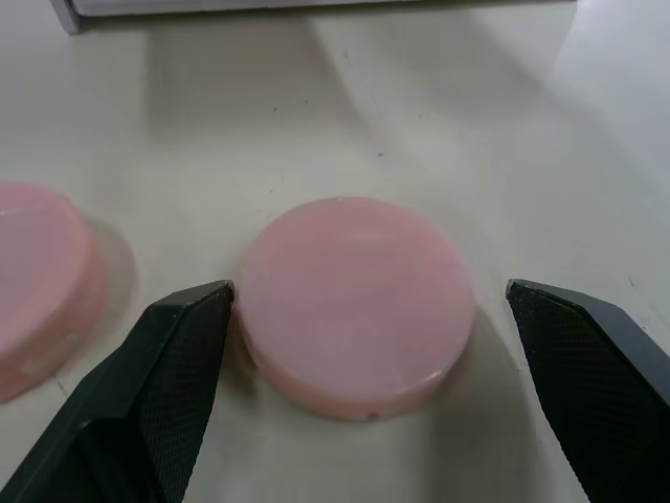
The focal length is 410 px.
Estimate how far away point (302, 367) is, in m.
0.08
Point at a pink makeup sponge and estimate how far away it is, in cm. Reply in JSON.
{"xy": [354, 306], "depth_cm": 8.9}
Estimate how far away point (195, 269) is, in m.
0.11
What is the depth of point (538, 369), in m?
0.08
